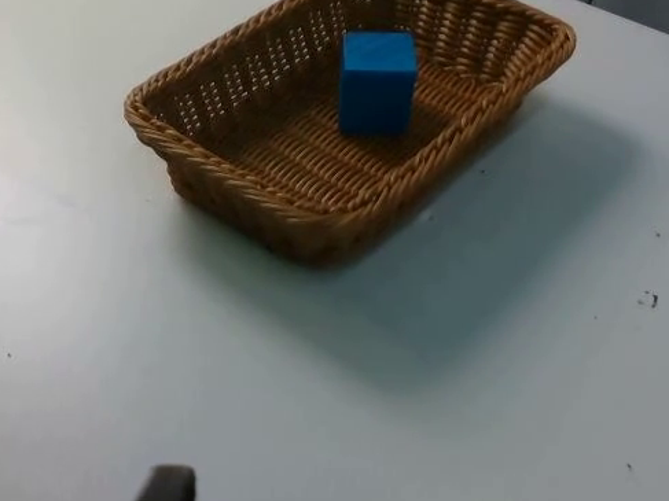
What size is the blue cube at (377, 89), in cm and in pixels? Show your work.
True size ≈ 7.3 cm
Edge pixels: (375, 133), (381, 32)
Size in the image = √((381 − 375)² + (133 − 32)²) = 101 px
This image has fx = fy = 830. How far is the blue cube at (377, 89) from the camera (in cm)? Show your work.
Distance = focal length × true size ÷ size in the image = 830 × 7.3 ÷ 101 = 60.0 cm
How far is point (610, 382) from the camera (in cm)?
48.4
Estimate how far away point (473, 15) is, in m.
0.664
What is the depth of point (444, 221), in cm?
57.6
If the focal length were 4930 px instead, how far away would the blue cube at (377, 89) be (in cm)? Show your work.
Distance = focal length × true size ÷ size in the image = 4930 × 7.3 ÷ 101 = 356.3 cm
